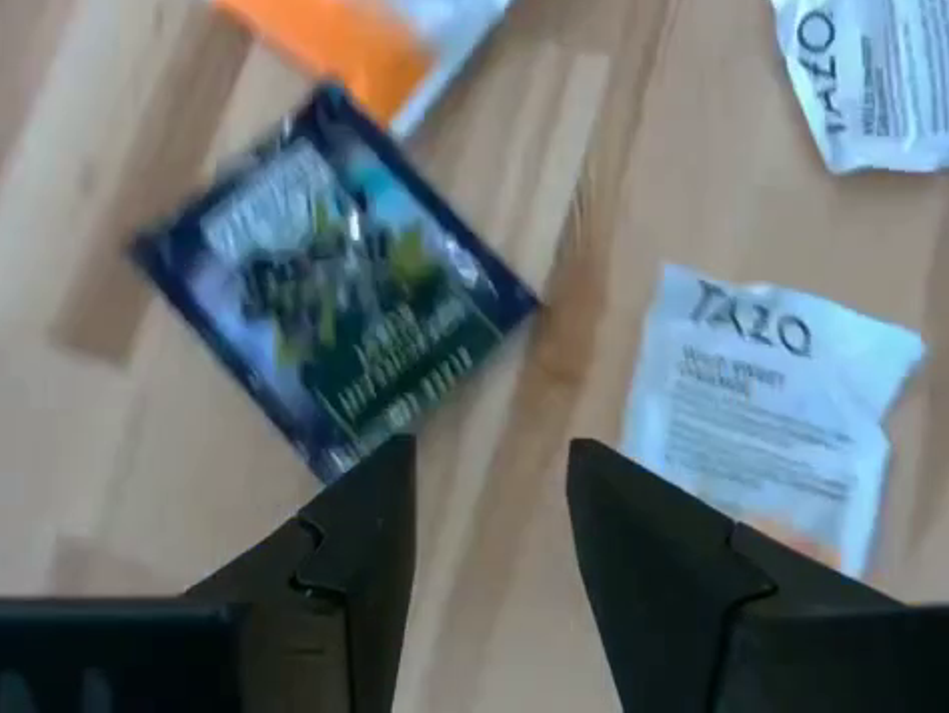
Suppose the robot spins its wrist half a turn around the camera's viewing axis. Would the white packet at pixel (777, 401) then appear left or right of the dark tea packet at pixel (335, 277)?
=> left
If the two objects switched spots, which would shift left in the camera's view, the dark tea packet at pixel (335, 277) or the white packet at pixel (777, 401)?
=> the white packet
